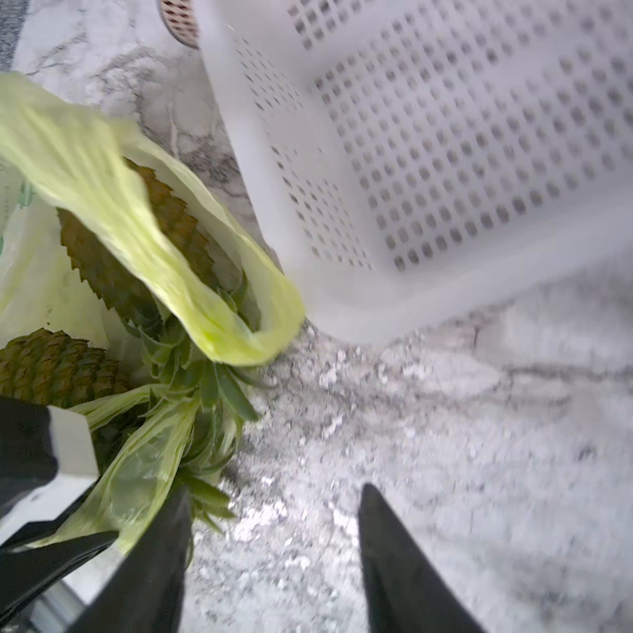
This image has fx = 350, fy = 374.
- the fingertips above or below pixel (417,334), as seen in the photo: below
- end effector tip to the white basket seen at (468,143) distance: 25.2 centimetres
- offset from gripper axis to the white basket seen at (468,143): right by 13.1 centimetres, up by 7.3 centimetres
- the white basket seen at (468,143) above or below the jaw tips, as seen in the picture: above
